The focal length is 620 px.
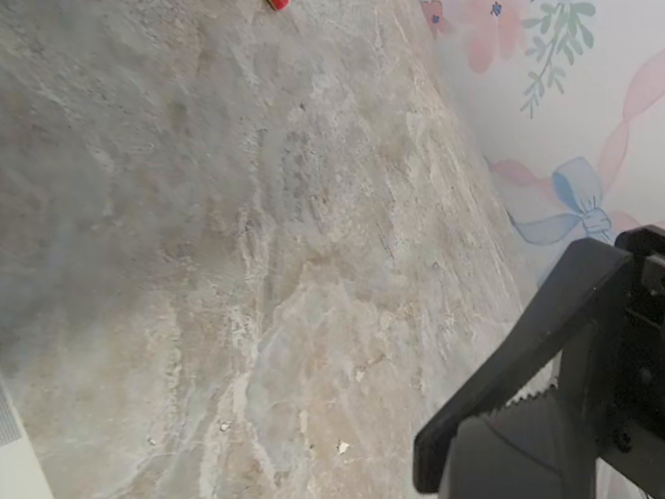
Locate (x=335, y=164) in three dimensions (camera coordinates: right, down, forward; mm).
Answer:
(6, -51, 418)

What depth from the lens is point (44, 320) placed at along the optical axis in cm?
25.1

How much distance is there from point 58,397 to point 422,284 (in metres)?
0.260

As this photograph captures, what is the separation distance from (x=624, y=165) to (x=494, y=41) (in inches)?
7.34

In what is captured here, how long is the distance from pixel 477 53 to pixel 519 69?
0.049m

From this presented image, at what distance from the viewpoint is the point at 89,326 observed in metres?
0.262

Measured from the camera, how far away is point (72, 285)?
10.33 inches

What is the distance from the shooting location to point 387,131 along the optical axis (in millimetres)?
487

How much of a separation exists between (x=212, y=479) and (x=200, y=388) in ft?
0.116

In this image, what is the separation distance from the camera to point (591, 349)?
16.3 cm

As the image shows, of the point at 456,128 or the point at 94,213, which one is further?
the point at 456,128

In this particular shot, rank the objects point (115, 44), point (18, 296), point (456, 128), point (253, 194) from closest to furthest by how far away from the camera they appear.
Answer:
1. point (18, 296)
2. point (115, 44)
3. point (253, 194)
4. point (456, 128)

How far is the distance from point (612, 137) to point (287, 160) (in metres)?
0.390

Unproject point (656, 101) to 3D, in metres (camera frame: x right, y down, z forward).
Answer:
(0.327, -0.143, 0.572)

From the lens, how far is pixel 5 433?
22.4cm

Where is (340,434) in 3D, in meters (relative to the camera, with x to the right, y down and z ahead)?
(0.007, 0.092, 0.338)

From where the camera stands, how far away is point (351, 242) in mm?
402

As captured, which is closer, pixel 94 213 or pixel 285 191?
pixel 94 213

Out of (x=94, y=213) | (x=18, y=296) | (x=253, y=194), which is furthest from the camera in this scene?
(x=253, y=194)

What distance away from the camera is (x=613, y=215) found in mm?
623

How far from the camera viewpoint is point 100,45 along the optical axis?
0.312m

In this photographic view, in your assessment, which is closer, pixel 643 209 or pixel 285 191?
pixel 285 191

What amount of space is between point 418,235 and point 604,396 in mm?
305
